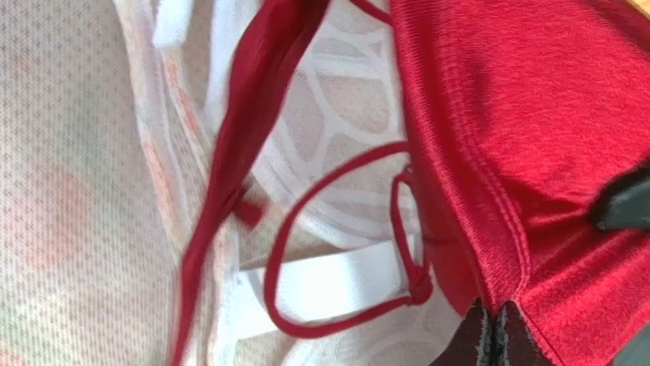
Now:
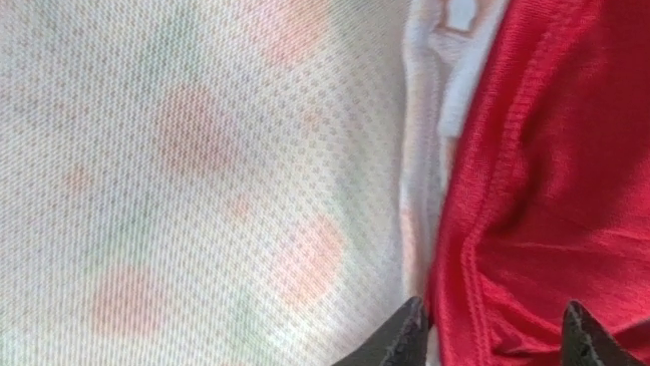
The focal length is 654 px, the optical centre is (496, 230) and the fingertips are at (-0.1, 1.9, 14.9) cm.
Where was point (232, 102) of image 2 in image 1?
out of view
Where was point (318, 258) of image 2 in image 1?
[63, 213]
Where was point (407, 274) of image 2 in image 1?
[165, 212]
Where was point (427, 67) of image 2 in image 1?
out of view
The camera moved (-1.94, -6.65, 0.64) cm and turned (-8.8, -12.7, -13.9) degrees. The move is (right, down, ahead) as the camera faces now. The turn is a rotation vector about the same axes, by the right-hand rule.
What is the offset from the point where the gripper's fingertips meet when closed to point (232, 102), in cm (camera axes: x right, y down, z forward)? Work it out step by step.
Match in image 1: out of view, so can't triangulate
Depth ≈ 16.2 cm
Right of the camera = (x - centre x) × depth / focal length = (232 - 496) × 16.2 / 654 = -6.5 cm
Down from the camera = (y - centre y) × depth / focal length = (102 - 230) × 16.2 / 654 = -3.2 cm
From the fingertips = (right, down, depth) - fingertips = (-6.5, -3.2, 16.2) - (-0.1, 1.9, 14.9) = (-6.4, -5.1, 1.3) cm
Would closing now pinch that exact spot? no
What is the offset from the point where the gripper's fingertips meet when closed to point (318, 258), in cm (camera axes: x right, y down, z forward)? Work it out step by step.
Match in image 1: (63, 213)
Lens distortion: small
Without the rotation = (63, 213) rotated by (8.8, 12.7, 13.9) degrees = (265, 40)
Disparity in y = 40 - 258 = -218 px
Pixels from centre = 40 - 230 = -190 px
Depth = (focal length × move down - pixels from centre × move ahead) / disparity = (654 × (-6.65) - (-190) × 0.64) / (-218) = (-4349.1 - (-121.6)) / (-218) = -4227.5 / (-218) = 19.4 cm
Right of the camera = (x - centre x) × depth / focal length = (318 - 496) × 19.4 / 654 = -5.3 cm
Down from the camera = (y - centre y) × depth / focal length = (258 - 230) × 19.4 / 654 = 0.8 cm
From the fingertips = (right, down, depth) - fingertips = (-5.3, 0.8, 19.4) - (-0.1, 1.9, 14.9) = (-5.2, -1.1, 4.5) cm
Would closing now pinch that exact spot? no
